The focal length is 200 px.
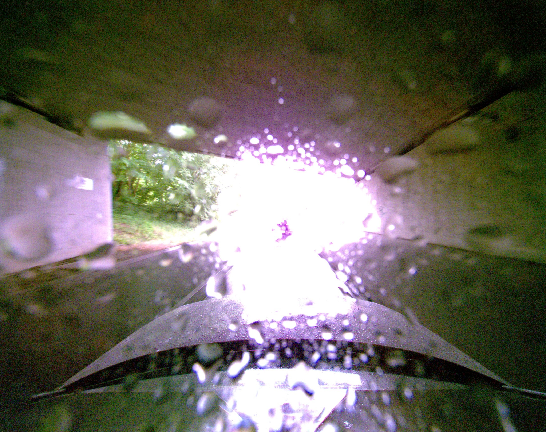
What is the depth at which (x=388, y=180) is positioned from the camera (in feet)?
38.9

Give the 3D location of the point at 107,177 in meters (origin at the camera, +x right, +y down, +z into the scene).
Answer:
(-7.32, -1.60, 8.85)

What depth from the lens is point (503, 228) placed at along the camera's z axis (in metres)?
5.84

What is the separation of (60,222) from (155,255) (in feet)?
10.4

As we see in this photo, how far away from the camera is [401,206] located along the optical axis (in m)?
10.7

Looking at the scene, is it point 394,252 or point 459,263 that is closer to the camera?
point 459,263

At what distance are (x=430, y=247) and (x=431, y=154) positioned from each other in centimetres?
386

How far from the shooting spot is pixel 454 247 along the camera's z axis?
7327 millimetres

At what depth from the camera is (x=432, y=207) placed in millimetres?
8533

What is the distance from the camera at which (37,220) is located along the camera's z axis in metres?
6.38

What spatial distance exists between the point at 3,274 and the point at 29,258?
2.52ft

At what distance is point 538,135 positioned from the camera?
500 cm

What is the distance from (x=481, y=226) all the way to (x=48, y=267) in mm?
13433

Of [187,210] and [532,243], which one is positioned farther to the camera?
[187,210]

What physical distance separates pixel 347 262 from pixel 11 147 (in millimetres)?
10146

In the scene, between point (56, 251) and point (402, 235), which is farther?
point (402, 235)

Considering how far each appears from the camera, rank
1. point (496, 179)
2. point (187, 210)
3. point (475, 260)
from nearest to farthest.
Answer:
point (475, 260) < point (496, 179) < point (187, 210)

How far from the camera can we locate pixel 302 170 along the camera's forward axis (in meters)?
16.4

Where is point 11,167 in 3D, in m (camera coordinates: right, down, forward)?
(-7.52, -1.33, 5.80)

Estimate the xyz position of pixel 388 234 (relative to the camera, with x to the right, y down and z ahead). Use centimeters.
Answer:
(657, 116, 1206)

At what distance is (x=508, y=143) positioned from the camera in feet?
18.6

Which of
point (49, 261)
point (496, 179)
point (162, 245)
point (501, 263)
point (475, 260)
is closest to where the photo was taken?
point (501, 263)

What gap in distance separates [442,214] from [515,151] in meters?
3.00
